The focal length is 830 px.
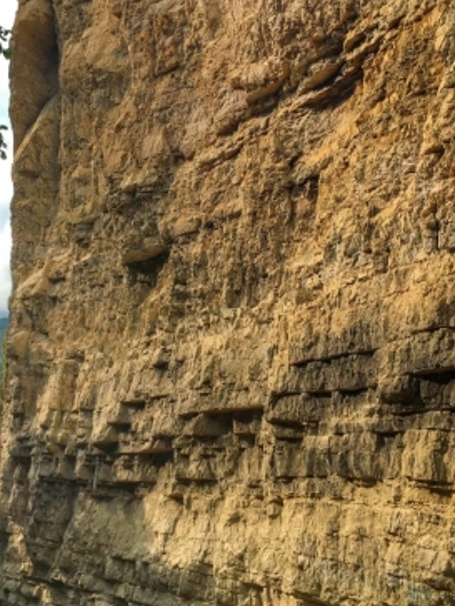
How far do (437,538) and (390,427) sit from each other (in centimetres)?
183

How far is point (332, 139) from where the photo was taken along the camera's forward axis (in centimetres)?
1607

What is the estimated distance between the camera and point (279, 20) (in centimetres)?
1748

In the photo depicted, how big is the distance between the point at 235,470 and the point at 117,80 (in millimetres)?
13290

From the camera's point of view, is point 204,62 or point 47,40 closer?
point 204,62

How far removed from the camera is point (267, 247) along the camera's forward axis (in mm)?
17284

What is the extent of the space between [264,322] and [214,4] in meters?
8.98

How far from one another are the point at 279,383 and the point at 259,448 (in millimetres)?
1703

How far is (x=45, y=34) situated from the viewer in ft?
97.4

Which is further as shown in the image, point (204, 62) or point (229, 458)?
point (204, 62)

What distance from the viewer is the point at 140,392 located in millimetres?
20387

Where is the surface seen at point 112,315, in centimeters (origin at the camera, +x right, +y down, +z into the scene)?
(-321, 35, 2313)

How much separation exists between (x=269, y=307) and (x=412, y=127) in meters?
4.76

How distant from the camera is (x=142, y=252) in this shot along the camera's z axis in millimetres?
21693

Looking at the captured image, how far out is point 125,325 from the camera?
22.4m

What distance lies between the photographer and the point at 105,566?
20.8 metres

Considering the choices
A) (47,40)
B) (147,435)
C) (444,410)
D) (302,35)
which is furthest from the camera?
(47,40)

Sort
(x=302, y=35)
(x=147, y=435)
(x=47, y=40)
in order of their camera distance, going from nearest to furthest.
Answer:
1. (x=302, y=35)
2. (x=147, y=435)
3. (x=47, y=40)

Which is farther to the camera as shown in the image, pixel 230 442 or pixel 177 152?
pixel 177 152

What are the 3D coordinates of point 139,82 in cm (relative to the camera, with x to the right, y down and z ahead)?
(-246, -615, 2291)

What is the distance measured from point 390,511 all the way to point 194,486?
6641 millimetres

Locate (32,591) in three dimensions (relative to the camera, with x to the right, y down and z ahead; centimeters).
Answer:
(-576, 854, 2473)

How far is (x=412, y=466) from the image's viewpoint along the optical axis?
12097 mm
